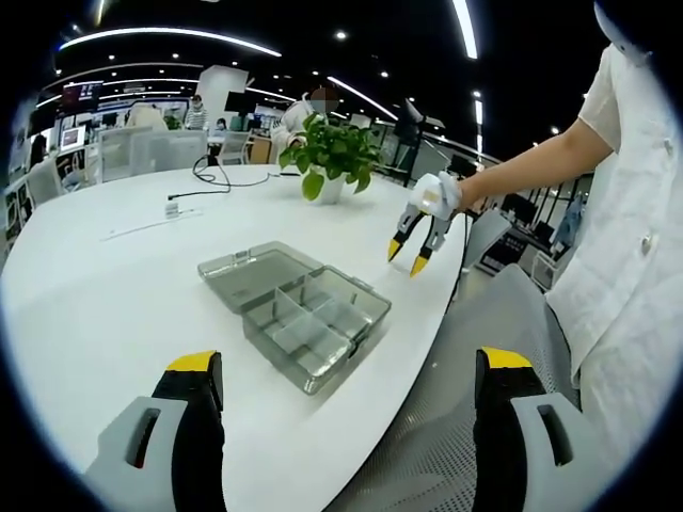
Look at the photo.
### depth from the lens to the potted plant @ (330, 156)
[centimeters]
Its depth is about 67.0 centimeters.

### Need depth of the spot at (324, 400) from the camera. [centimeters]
19.8 centimeters from the camera.

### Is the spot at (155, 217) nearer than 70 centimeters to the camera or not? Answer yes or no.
Yes

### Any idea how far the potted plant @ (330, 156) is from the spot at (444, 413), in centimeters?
My estimate is 70.8 centimeters.

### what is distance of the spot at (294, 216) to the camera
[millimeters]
Somewhere near 615 millimeters.

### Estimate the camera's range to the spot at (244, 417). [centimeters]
Depth: 15.5 centimeters.

